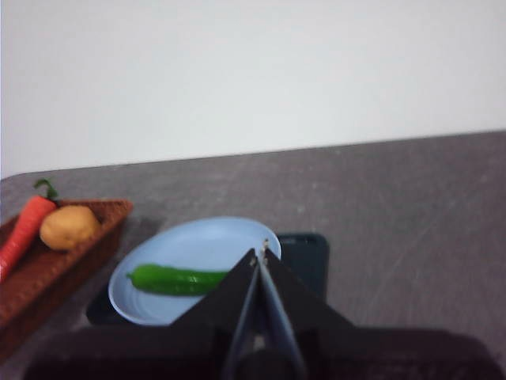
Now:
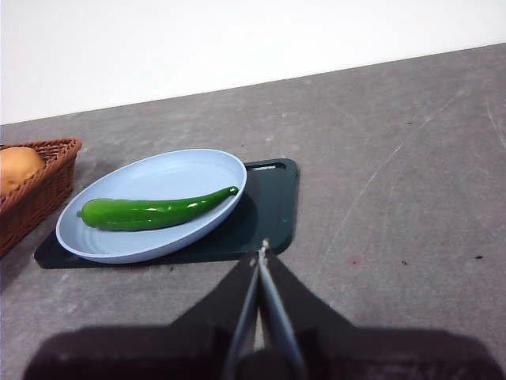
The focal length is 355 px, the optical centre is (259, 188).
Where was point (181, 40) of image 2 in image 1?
[223, 109]
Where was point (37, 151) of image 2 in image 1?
[92, 210]
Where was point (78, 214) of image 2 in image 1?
[128, 276]
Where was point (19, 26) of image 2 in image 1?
[80, 88]
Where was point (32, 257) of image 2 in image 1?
[84, 313]
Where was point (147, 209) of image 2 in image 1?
[190, 278]
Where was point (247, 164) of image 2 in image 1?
[279, 235]
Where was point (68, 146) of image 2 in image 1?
[121, 208]
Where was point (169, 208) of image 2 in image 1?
[210, 279]
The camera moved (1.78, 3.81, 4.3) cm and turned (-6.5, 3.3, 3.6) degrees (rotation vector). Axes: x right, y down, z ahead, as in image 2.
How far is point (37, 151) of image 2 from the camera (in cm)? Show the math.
In image 1: (92, 210)
Lens distortion: small
With the camera's turn undone = (92, 210) rotated by (6.5, -3.3, -3.6) degrees = (67, 181)
Parallax in x = 67 − 37 = 30 px
Pixels from centre = 67 − 259 = -192 px
Depth = (focal length × move right − pixels from centre × move ahead) / parallax = (355 × 1.78 − (-192) × 4.3) / 30 = (631.9 − (-825.6)) / 30 = 1457.5 / 30 = 48.6 cm
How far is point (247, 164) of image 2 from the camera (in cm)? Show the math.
In image 1: (279, 235)
Lens distortion: small
With the camera's turn undone = (279, 235) rotated by (6.5, -3.3, -3.6) degrees = (260, 194)
Parallax in y = 194 − 164 = 30 px
Pixels from centre = 194 − 188 = 6 px
Depth = (focal length × move down − pixels from centre × move ahead) / parallax = (355 × 3.81 − 6 × 4.3) / 30 = (1352.55 − 25.8) / 30 = 1326.75 / 30 = 44.2 cm
